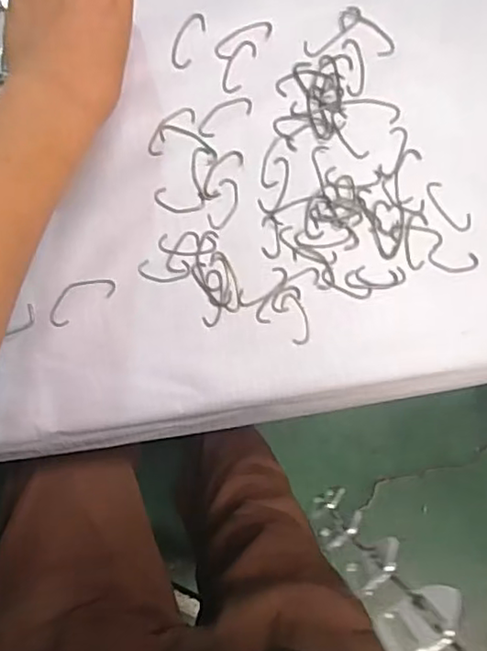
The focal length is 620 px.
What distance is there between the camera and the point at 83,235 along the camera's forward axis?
0.391 meters

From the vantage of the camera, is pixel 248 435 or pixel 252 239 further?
pixel 248 435

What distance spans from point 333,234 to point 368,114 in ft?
0.272

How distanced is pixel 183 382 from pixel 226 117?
173 millimetres

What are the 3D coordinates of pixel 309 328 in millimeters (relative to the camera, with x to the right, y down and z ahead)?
(42, 3, 403)

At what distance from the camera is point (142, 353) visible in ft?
1.265

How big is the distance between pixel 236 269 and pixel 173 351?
0.066 metres

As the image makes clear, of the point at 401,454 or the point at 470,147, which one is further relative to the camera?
the point at 401,454

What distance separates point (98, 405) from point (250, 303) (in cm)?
11.6

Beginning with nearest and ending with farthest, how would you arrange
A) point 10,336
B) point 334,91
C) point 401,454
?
1. point 10,336
2. point 334,91
3. point 401,454

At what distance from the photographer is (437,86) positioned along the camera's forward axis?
0.427 meters

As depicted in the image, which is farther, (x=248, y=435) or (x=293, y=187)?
(x=248, y=435)

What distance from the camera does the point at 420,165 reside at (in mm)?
421

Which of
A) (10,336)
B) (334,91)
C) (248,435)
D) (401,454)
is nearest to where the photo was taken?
(10,336)

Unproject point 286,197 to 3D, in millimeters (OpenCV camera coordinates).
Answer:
(27, -82, 408)

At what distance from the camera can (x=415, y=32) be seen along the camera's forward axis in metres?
0.427

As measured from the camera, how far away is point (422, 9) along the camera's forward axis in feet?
1.406

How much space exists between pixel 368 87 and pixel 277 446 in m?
0.871

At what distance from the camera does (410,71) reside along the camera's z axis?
0.426 metres

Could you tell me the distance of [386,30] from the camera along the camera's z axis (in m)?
0.425

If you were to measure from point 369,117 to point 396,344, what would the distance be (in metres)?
0.150

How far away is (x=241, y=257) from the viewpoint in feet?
1.315

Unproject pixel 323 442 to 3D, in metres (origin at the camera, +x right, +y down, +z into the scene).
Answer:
(0.154, 0.230, 1.202)
